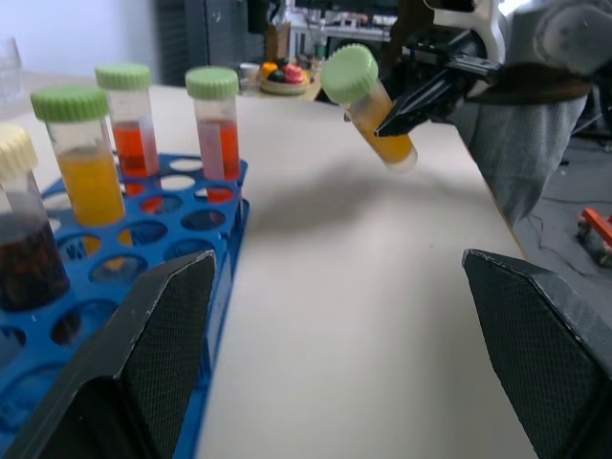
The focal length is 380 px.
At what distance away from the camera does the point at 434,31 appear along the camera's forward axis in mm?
308

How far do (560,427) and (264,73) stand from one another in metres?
1.376

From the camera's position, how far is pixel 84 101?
0.191 meters

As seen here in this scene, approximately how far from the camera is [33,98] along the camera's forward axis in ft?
0.610

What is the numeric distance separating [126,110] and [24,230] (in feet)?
0.445

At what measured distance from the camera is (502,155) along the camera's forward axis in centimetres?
83.3

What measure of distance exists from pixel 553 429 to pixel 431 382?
14.6 centimetres

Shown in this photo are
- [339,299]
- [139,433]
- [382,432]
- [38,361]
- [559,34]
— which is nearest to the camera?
[139,433]

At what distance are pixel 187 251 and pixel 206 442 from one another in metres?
0.102

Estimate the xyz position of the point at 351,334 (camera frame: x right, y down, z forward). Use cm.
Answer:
(2.7, 6.2, 22.6)

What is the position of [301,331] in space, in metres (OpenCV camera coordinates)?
(-0.003, 0.060, 0.226)

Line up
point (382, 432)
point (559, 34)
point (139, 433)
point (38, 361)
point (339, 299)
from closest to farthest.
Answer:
point (139, 433) < point (38, 361) < point (382, 432) < point (339, 299) < point (559, 34)

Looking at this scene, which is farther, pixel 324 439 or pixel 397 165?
pixel 397 165

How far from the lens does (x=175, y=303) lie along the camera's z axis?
0.074m

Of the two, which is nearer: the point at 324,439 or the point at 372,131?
the point at 324,439

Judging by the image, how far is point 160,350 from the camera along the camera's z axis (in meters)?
0.067

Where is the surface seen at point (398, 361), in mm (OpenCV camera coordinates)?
(52, 74, 212)

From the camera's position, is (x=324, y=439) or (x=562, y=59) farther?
(x=562, y=59)

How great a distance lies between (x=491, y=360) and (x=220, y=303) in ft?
0.529

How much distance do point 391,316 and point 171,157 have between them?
0.718 ft

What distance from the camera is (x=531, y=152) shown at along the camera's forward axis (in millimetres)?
822

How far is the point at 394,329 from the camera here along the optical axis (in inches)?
9.11

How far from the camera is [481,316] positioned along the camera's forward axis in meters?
0.092
